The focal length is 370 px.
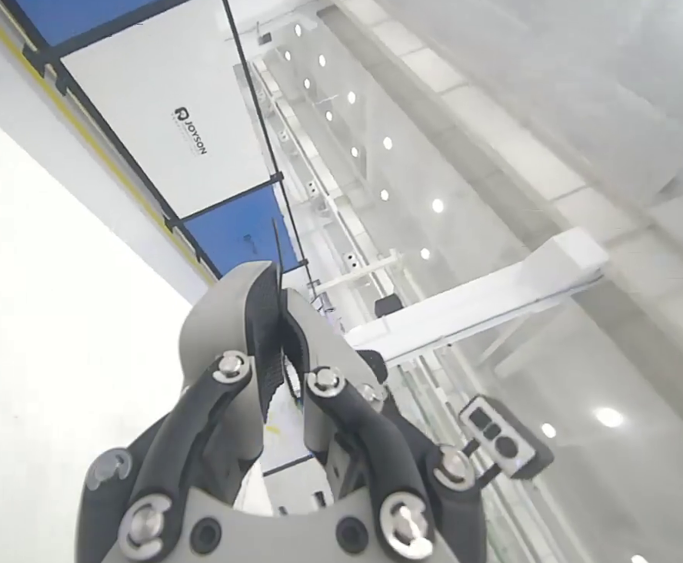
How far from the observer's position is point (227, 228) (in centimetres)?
267.5

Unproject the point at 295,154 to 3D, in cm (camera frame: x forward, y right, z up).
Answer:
(614.1, -79.0, 219.7)

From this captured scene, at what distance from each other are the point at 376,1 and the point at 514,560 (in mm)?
7363

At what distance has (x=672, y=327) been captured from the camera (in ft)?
8.61

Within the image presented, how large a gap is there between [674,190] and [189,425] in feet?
12.02

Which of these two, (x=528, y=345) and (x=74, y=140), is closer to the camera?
(x=74, y=140)

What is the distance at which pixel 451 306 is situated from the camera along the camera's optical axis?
3.01 metres

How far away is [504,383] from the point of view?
451.0 centimetres

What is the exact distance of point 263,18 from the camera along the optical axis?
4.94m

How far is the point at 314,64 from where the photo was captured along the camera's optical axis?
617.3 centimetres

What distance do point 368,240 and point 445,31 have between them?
8.904ft

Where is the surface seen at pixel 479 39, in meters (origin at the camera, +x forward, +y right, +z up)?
(3.724, 1.316, 2.349)

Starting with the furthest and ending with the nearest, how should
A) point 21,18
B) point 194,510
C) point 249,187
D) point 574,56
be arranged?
point 574,56 > point 249,187 > point 21,18 > point 194,510

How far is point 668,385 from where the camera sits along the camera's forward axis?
2.97 metres

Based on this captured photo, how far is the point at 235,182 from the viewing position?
7.865 feet

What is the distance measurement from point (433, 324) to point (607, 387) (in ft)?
5.53

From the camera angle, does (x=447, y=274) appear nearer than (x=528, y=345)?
No

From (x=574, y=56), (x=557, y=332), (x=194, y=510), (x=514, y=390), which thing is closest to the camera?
(x=194, y=510)

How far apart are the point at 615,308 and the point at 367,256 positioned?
10.145 ft

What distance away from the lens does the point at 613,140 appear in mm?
3059

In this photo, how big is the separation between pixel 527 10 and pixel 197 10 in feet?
9.57

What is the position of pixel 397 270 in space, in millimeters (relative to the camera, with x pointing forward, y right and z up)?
(5525, 810, 155)
